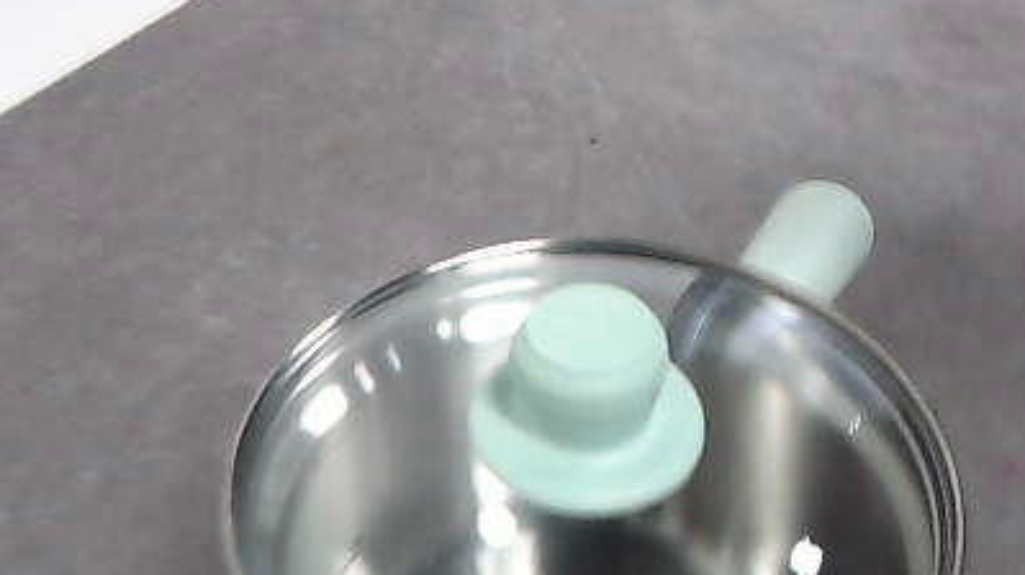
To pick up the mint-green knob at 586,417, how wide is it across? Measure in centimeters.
4 cm, roughly.
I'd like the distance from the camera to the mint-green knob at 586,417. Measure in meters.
Approximately 0.23 m.
